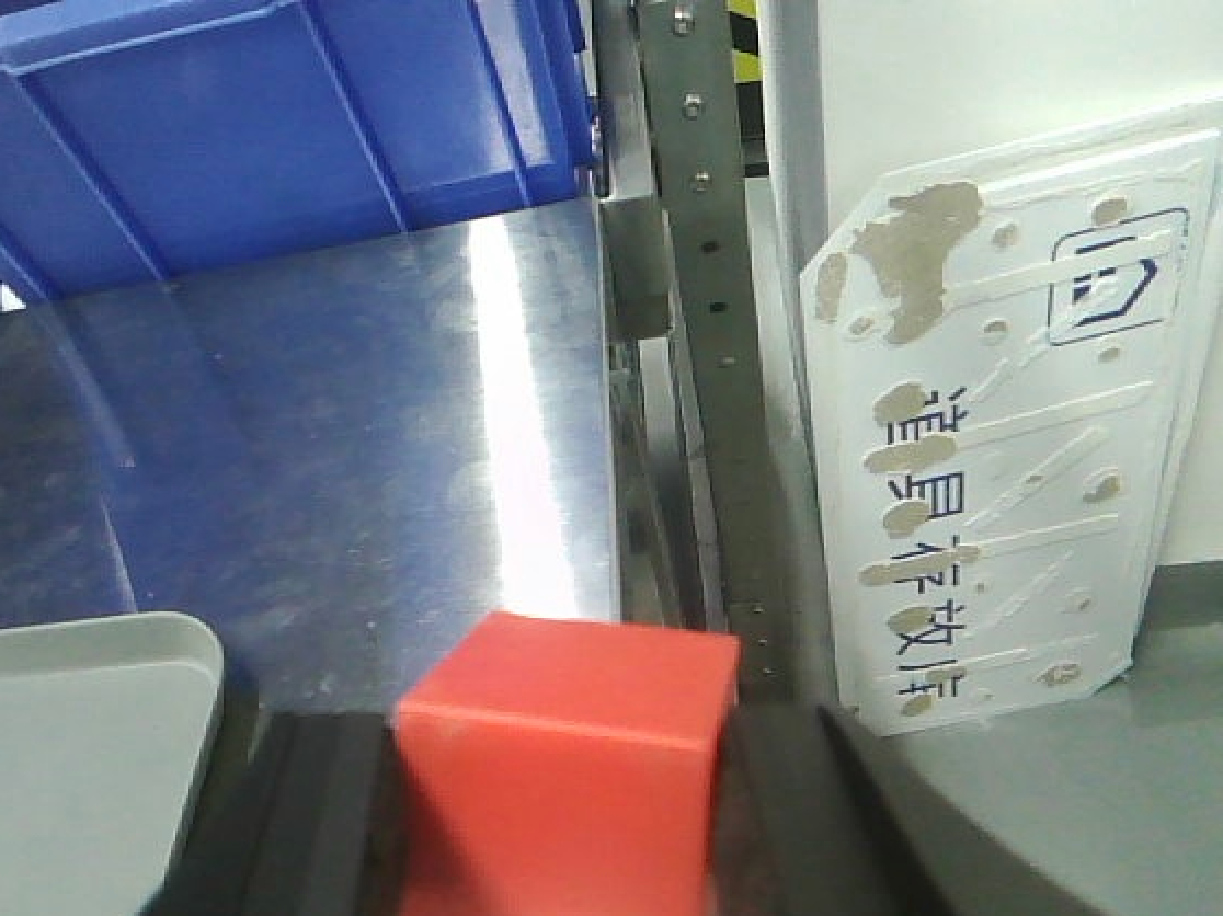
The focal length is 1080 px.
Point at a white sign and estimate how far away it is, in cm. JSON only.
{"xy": [1018, 419], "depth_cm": 83.5}
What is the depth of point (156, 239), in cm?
53.4
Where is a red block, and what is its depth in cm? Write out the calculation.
Location: (557, 822)
Edges: (408, 805), (711, 836)
Apparent size = sqrt((711 - 408)**2 + (836 - 805)**2) = 305 px
Real size ~ 3.1 cm
Depth = focal length * real size / apparent size = 1080 * 3.1 / 305 = 11.0 cm
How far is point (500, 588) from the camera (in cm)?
35.7
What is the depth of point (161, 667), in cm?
36.0
